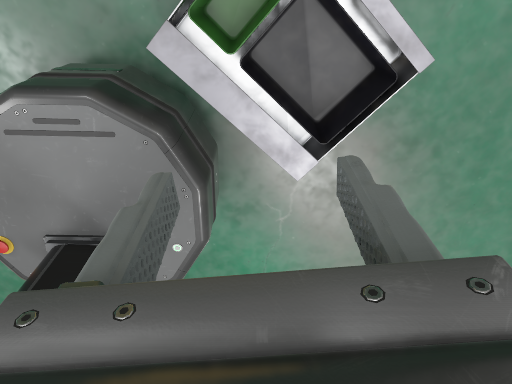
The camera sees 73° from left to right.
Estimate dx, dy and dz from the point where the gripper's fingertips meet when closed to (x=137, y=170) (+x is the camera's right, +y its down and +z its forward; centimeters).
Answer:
(-22.3, -3.6, 49.2)

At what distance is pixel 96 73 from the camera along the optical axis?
0.669 metres

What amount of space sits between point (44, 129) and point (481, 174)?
3.435 feet

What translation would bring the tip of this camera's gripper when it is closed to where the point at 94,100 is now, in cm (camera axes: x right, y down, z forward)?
(-27.5, -15.2, 42.9)

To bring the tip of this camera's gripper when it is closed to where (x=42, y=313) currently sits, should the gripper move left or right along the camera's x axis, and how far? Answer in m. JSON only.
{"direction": "left", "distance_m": 0.045}

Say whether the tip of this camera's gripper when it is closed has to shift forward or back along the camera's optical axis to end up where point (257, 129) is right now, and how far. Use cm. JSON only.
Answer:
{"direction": "forward", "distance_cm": 54.2}

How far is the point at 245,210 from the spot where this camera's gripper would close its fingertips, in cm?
84.8

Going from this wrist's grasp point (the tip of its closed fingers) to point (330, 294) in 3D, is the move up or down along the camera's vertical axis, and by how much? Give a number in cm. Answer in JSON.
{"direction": "down", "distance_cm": 2.5}

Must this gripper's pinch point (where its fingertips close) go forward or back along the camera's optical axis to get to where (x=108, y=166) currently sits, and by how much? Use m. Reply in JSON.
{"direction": "forward", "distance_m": 0.488}

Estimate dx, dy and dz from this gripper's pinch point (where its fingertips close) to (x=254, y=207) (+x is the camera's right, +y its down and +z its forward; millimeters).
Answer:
(-4, 49, 840)

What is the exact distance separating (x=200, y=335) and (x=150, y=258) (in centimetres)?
6.3

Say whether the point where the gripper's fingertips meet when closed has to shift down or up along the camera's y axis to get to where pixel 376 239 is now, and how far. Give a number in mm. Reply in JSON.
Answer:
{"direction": "down", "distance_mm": 19}

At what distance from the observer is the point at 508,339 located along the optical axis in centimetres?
6.0

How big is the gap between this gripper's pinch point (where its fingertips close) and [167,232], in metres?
0.046

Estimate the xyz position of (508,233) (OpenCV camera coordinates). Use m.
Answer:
(0.761, 0.125, 1.049)

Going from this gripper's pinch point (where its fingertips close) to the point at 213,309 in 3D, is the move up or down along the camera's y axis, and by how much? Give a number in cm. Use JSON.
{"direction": "down", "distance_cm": 2.8}

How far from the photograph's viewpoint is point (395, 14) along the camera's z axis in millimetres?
602

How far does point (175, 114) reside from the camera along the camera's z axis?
0.696 m

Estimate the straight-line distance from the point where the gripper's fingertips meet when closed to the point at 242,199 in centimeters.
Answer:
82.8

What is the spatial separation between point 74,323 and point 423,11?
35.25 inches
